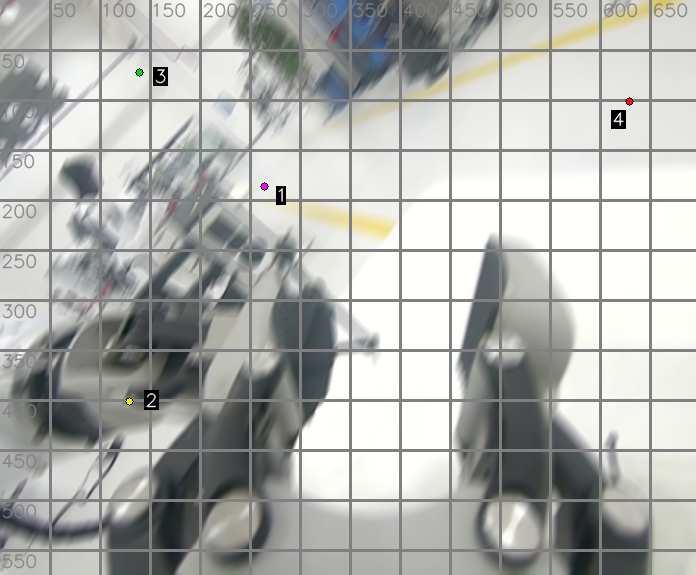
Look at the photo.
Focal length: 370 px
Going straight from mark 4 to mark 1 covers 4.33 metres.
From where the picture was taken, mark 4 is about 1.35 metres away.
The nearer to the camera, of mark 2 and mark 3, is mark 2.
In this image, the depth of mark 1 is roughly 5.00 metres.
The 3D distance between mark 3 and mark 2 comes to 7.45 metres.
